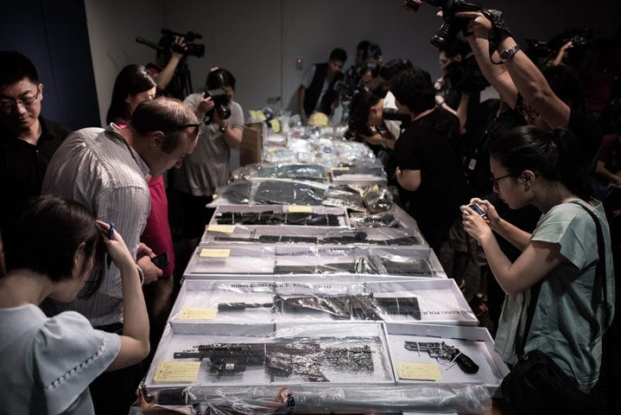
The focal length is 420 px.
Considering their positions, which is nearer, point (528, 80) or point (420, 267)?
point (528, 80)

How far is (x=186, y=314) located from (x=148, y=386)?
0.33 meters

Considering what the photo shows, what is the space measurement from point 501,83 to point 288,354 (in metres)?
1.56

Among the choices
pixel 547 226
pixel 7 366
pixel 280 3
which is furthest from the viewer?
pixel 280 3

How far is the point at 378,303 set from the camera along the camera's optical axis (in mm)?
1656

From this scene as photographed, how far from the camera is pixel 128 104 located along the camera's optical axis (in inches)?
77.7

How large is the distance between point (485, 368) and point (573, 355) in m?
0.26

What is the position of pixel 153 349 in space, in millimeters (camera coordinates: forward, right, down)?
(2061, -777, 702)

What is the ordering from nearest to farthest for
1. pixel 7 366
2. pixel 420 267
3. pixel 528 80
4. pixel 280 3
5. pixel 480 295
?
pixel 7 366 < pixel 528 80 < pixel 420 267 < pixel 480 295 < pixel 280 3

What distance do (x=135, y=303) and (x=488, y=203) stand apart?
1253 millimetres

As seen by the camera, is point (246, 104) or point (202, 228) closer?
point (202, 228)

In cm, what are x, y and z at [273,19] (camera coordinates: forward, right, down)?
(549, -49, -247)

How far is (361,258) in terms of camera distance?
6.40 ft

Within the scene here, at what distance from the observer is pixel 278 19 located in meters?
5.50

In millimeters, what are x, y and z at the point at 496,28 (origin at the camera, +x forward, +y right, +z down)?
(1697, 756, -726)

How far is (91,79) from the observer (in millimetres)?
3156

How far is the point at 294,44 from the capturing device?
5637 millimetres

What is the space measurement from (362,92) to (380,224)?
47.7 inches

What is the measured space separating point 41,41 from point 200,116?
1143 mm

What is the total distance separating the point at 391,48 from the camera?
5.72 metres

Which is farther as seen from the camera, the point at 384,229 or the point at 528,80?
the point at 384,229

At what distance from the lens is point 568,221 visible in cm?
117

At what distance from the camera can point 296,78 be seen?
229 inches
